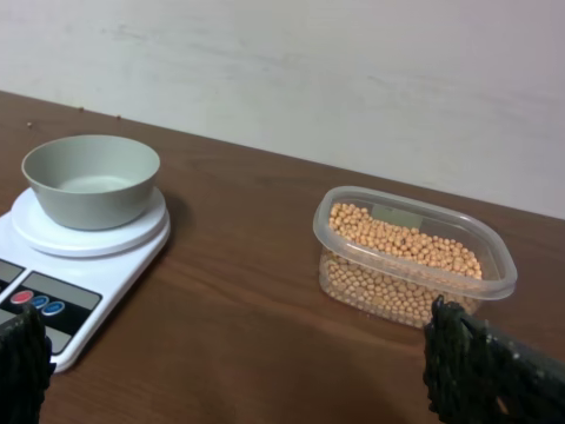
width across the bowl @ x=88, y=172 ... 3.9 in.
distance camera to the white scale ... 12.3 in.
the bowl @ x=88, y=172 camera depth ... 15.4 in.
